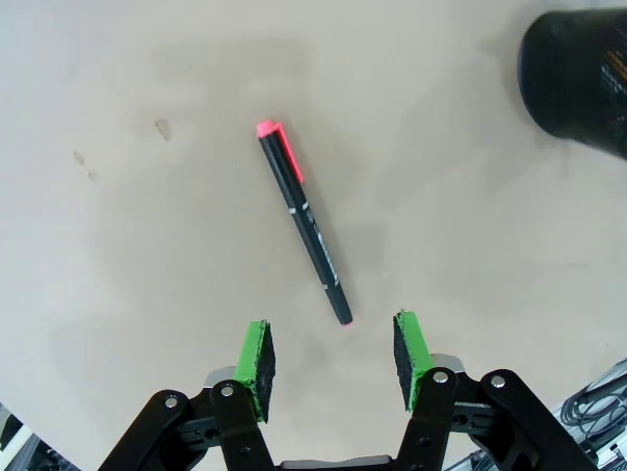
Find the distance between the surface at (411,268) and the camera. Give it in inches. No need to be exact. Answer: 9 in
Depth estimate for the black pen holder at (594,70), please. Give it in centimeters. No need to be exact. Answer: 12 cm
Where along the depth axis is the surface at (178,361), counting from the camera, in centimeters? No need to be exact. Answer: 25 cm
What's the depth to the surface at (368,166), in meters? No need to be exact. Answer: 0.20 m
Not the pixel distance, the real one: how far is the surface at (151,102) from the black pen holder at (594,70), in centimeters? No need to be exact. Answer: 22 cm
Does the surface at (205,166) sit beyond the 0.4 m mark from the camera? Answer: no
